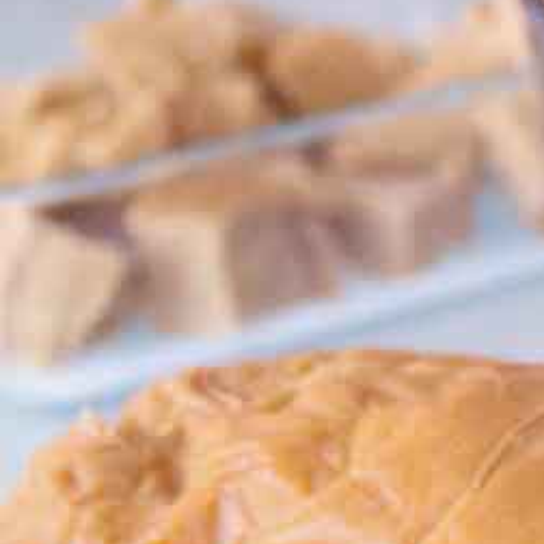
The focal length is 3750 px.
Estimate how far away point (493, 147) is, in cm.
63.3
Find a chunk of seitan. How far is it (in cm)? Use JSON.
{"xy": [234, 245], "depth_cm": 59.0}
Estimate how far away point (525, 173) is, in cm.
63.0
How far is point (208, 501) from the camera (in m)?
0.451
